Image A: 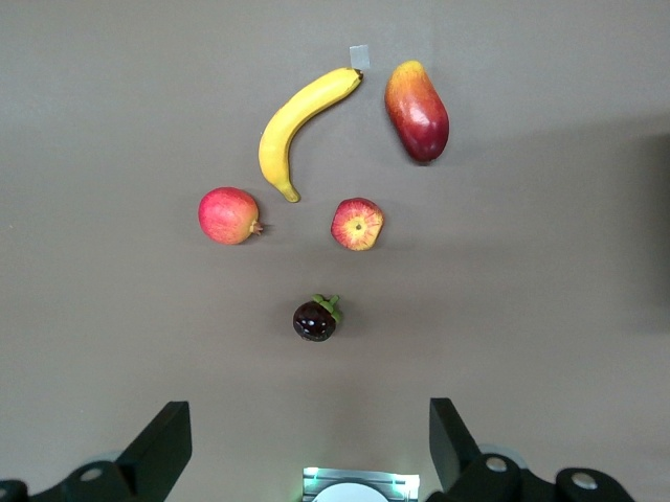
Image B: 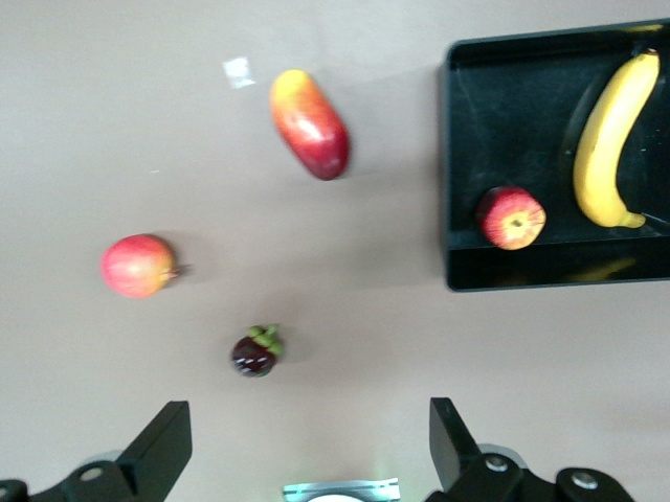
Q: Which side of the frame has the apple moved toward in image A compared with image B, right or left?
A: left
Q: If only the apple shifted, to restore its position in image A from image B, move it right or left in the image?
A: left
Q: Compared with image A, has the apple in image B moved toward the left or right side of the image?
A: right
